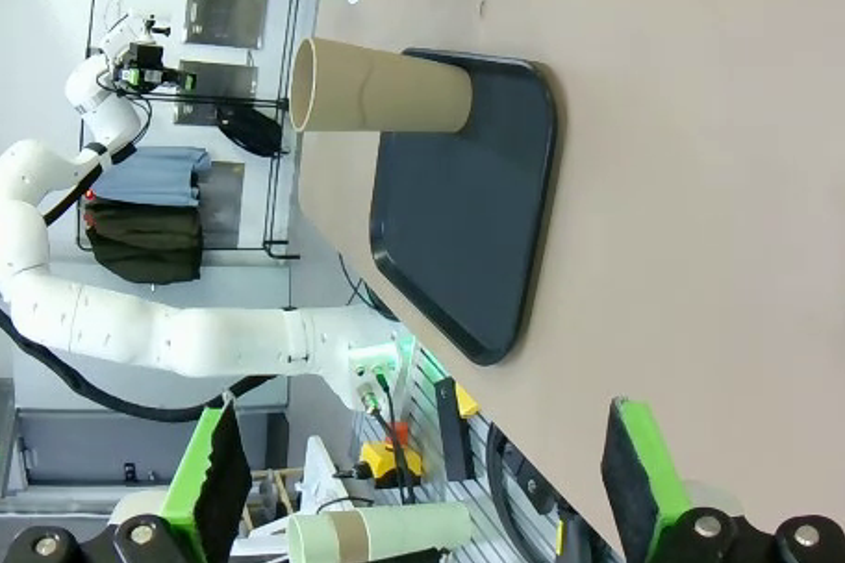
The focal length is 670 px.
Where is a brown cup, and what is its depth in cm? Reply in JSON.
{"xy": [347, 86], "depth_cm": 55.9}
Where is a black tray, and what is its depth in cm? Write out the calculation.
Location: (458, 200)
Edges: (440, 328), (480, 57)
Apparent size = √((480 − 440)² + (328 − 57)²) = 274 px
Physical size ≈ 26.3 cm
Distance from the camera = focal length × physical size ÷ apparent size = 670 × 26.3 ÷ 274 = 64.3 cm
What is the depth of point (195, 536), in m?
0.10
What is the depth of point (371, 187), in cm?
86.5
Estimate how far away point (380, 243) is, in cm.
81.1
